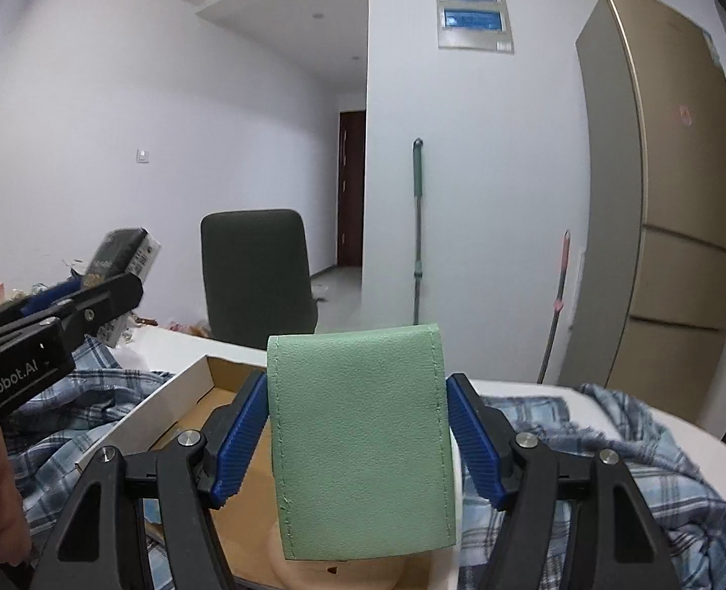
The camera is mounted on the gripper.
- In the actual world, the point at (136, 220) is how far from the point at (290, 217)?
a: 46 inches b: 5 inches c: 22 inches d: 11 inches
- a
- In the actual world, the point at (93, 203) is how far from the point at (322, 173)?
a: 203 inches b: 111 inches
- b
- In the actual world, the point at (282, 37) is how far from the point at (341, 359)?
a: 77 inches b: 118 inches
- b
- I need to know: is the point at (93, 203) over 100 inches from the camera?
a: Yes b: No
- b
- In terms of distance to the camera, which is greater: the point at (136, 220) or the point at (290, 217)?
a: the point at (136, 220) b: the point at (290, 217)
- a
- The point at (341, 359) — depth?
a: 2 inches b: 5 inches c: 3 inches
- b
